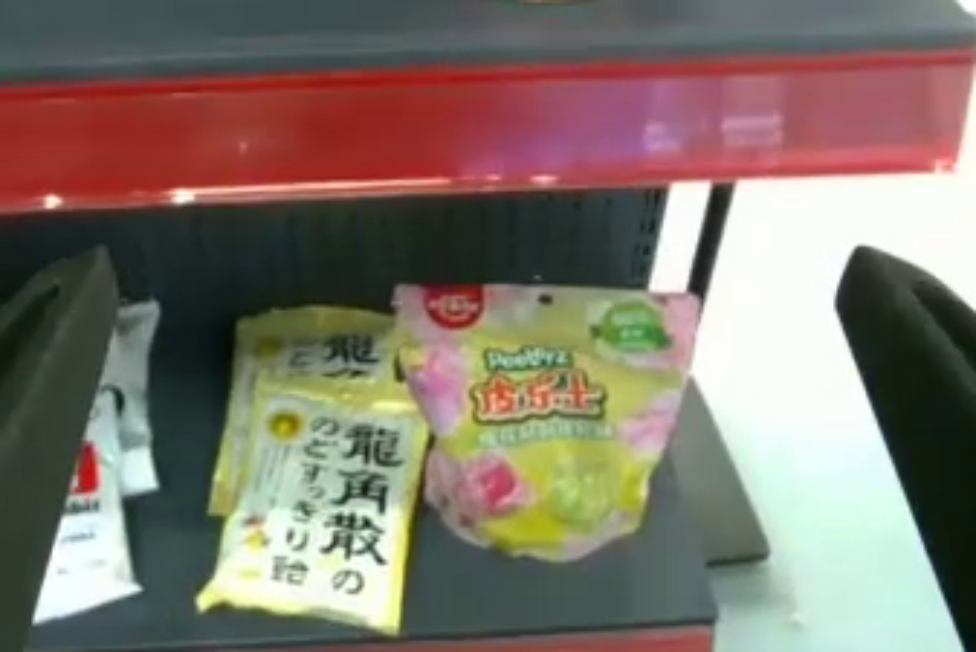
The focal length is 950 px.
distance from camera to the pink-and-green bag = 58.3 centimetres
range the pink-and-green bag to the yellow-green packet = 16.9 centimetres
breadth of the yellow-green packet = 11.8 centimetres
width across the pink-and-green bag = 15.2 centimetres
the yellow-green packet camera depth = 66.1 centimetres
